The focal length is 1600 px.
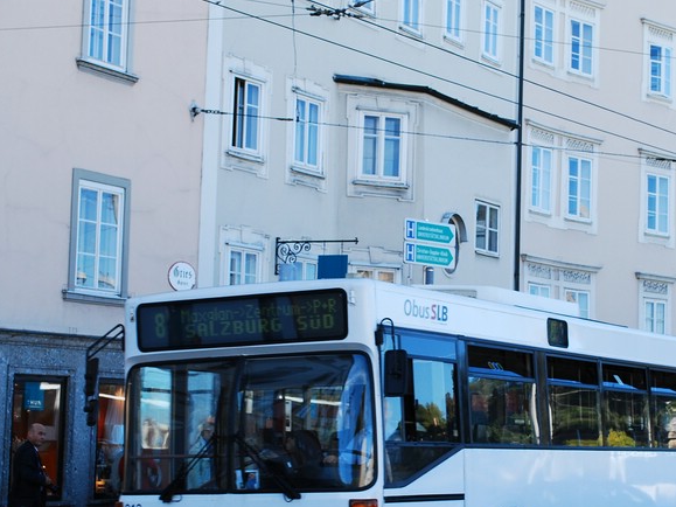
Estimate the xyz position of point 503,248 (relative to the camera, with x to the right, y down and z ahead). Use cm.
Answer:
(358, -11, 3439)

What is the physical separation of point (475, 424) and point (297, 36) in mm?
16589

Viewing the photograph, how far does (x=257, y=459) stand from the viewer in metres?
12.2

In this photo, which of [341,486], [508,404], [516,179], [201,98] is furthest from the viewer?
[516,179]

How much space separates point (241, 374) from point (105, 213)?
525 inches

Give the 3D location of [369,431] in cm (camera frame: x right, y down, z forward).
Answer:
(24, 134, 1199)

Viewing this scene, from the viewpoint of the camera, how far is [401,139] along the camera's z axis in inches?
1212

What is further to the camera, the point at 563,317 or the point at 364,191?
the point at 364,191

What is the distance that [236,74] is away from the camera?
27771 mm

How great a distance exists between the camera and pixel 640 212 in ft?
131

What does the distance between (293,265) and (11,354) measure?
263 inches

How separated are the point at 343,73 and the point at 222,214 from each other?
4342 mm

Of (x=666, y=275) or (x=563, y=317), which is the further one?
(x=666, y=275)

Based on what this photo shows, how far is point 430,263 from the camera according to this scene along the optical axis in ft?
74.5

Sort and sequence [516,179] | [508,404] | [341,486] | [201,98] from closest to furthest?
[341,486] → [508,404] → [201,98] → [516,179]

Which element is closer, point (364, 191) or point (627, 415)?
point (627, 415)

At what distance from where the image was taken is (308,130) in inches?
1162

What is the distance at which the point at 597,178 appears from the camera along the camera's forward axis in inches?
1509

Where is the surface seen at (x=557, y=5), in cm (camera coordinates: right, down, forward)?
(516, -583, 3743)

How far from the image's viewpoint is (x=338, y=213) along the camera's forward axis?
98.6ft

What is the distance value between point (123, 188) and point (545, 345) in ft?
39.8

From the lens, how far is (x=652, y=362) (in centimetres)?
1721

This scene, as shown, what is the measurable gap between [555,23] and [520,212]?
16.8ft
